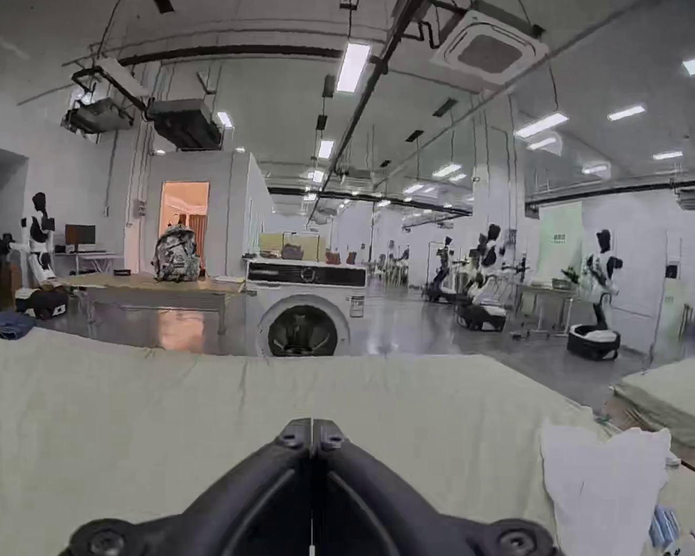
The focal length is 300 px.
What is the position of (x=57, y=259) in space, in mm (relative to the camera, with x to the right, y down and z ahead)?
(-4877, -392, 3377)

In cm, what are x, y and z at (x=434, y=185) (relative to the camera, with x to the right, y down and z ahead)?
(245.4, -257.1, 789.4)

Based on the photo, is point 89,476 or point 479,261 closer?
point 89,476

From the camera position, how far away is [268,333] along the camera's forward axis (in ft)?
4.498

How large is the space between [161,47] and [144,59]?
153.3 centimetres

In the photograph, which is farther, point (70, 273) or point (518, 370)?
point (70, 273)

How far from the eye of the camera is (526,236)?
20.013 feet

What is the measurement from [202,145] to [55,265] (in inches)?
149.18

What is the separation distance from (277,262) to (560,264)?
15.278ft

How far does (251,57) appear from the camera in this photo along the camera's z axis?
4844mm

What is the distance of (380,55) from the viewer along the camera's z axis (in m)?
3.545

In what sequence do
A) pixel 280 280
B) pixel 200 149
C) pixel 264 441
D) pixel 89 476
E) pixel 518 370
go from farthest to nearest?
pixel 200 149 > pixel 518 370 > pixel 280 280 > pixel 264 441 > pixel 89 476

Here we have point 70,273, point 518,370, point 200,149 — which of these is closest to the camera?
point 518,370

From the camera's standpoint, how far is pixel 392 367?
84.8cm

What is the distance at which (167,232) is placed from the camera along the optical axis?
4.148 feet

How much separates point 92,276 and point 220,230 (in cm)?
493.8

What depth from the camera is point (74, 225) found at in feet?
11.611

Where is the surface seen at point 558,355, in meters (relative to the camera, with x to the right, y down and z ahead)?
(2.523, 0.864, 2.885)

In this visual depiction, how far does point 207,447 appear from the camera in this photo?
0.391m

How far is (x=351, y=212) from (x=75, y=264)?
6445 millimetres

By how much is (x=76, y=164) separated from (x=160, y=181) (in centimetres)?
196.3

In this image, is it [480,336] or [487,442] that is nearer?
[487,442]

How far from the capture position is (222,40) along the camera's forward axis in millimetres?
3882
